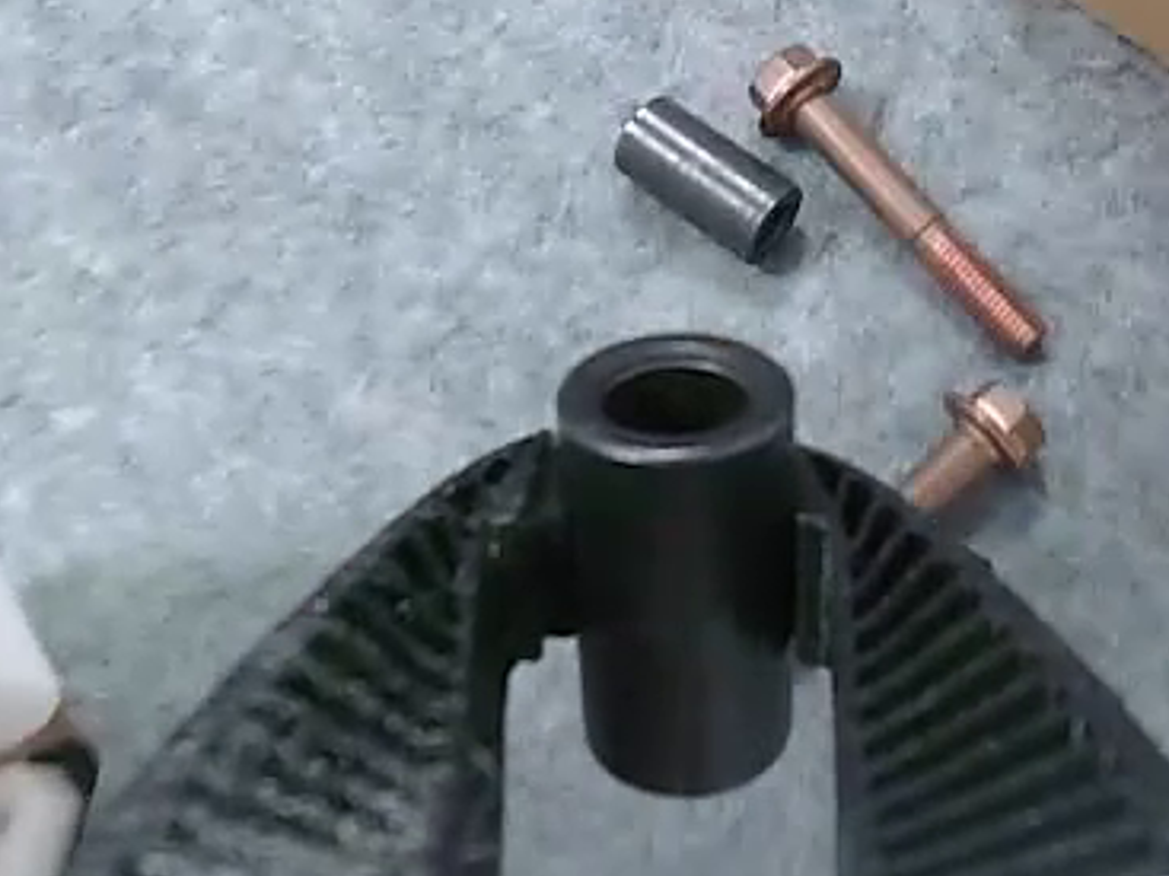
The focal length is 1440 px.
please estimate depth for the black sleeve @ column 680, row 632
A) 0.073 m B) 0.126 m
B)
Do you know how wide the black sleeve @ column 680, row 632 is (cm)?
2.1 cm.
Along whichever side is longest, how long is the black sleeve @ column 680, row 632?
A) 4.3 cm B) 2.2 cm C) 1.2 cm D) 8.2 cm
A)
